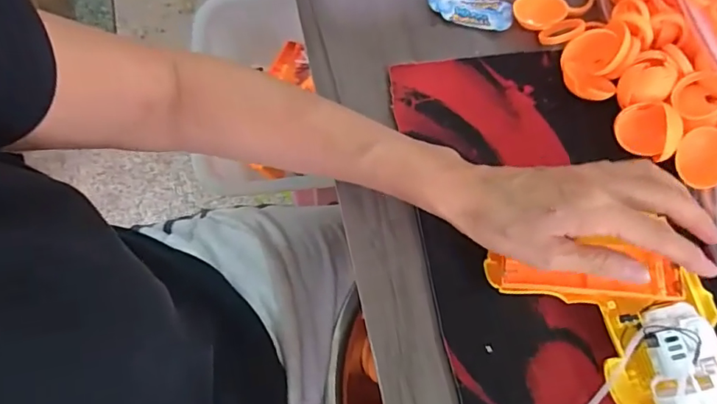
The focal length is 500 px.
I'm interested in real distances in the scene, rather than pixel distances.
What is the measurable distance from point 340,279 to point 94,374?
0.30m

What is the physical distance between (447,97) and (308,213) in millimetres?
234

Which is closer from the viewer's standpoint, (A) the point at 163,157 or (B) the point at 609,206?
(B) the point at 609,206

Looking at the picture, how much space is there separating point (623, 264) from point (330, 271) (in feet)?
0.94

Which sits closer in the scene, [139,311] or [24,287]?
[24,287]

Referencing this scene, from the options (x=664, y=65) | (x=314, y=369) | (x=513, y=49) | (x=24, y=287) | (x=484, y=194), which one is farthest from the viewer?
(x=314, y=369)

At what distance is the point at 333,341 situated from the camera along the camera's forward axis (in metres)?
0.50

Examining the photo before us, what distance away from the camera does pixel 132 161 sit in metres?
1.14

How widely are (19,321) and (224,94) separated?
0.17 metres

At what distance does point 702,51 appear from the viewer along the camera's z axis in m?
0.36

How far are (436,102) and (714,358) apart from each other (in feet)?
0.83

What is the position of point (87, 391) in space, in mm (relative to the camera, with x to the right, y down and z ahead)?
(-115, 81, 221)

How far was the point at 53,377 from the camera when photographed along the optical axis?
0.21 m

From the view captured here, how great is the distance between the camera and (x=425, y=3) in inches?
16.50

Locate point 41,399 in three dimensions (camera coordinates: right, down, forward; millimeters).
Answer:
(-121, 76, 199)

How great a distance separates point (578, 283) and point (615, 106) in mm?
145

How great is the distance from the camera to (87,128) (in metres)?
0.28

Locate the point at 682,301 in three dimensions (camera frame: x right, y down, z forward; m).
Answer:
(0.203, 0.062, 0.303)

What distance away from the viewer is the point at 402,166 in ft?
1.01

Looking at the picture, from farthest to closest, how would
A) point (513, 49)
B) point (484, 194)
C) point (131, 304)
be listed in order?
point (513, 49) → point (484, 194) → point (131, 304)

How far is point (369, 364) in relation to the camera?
548 mm

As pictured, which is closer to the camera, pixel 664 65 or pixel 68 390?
pixel 68 390

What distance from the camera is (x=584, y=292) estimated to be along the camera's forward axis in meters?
0.32
